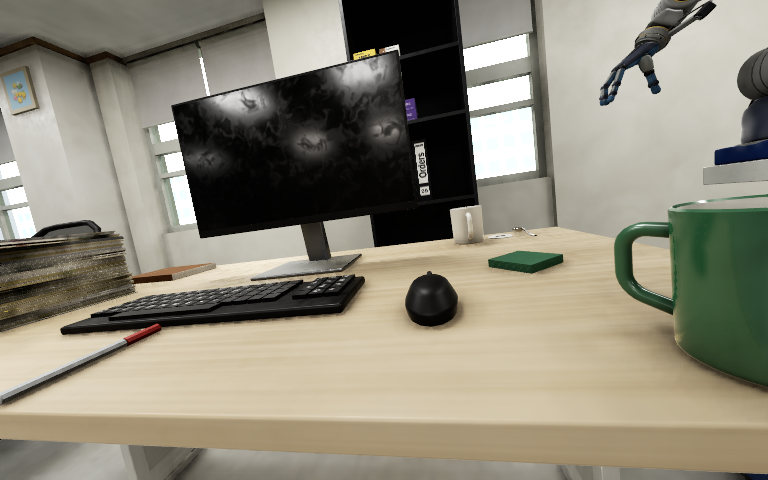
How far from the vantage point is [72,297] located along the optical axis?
0.568m

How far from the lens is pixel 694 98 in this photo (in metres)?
1.579

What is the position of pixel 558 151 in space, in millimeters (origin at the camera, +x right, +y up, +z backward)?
(1131, 573, -1745)

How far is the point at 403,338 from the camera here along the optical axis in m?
0.245

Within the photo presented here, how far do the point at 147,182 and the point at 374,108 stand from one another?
277.5cm

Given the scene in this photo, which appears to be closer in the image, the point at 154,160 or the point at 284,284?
the point at 284,284

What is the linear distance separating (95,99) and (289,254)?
2101mm

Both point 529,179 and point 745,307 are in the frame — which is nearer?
point 745,307

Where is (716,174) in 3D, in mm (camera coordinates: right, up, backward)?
(818, 161, -663)

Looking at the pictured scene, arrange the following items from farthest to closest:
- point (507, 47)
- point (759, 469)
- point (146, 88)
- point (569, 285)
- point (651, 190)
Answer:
1. point (507, 47)
2. point (146, 88)
3. point (651, 190)
4. point (569, 285)
5. point (759, 469)

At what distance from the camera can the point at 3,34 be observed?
1890 mm

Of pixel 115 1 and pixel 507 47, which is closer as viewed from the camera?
pixel 115 1

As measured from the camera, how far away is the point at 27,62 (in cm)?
199.3

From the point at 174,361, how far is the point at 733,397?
0.404 meters

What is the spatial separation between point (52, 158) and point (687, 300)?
3.400 m

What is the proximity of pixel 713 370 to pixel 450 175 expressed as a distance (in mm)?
1578

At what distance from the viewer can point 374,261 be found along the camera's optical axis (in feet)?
2.088

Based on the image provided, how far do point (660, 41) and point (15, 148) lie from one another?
3.870m

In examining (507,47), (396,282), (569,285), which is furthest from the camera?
(507,47)

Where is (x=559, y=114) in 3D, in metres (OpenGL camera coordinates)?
(1.118, 0.799, -1.716)

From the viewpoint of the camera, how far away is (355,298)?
1.245 feet

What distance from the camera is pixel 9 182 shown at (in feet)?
9.206

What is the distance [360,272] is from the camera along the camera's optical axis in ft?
1.773
